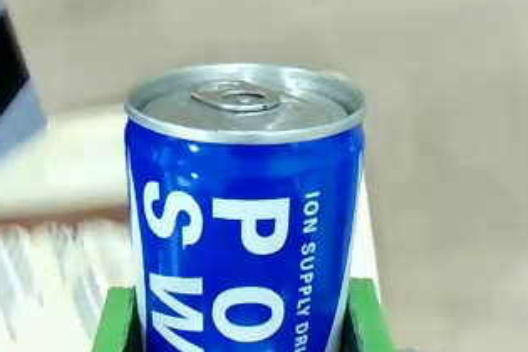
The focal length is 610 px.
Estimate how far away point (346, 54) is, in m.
0.43
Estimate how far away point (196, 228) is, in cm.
11.1
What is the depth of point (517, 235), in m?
0.46
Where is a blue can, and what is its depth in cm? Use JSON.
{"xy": [242, 151], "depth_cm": 10.5}
